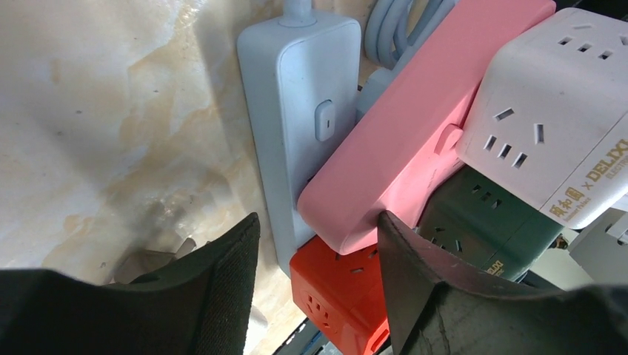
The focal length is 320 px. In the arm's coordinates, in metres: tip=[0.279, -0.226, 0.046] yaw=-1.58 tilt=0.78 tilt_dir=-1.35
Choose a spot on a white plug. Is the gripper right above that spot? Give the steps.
White plug: pixel (543, 140)
Where the gripper would land: (319, 219)
Error right in the picture ~ 0.052 m
Error up in the picture ~ 0.049 m
Picture right, in the arm's axes = (cos(yaw), sin(yaw)) = (cos(-1.58), sin(-1.58)) = (-0.009, -1.000)
Picture up, in the arm's axes = (-sin(yaw), cos(yaw)) = (1.000, -0.009)
Move = error right * picture right + error up * picture up = 0.052 * (-0.009, -1.000) + 0.049 * (1.000, -0.009) = (0.049, -0.052) m
New position = tip + move = (0.279, -0.226) + (0.049, -0.052) = (0.328, -0.278) m
Distance to move = sqrt(0.049**2 + (-0.052)**2) = 0.071 m
Lined up (within 0.02 m)? 0.071 >= 0.02, so no
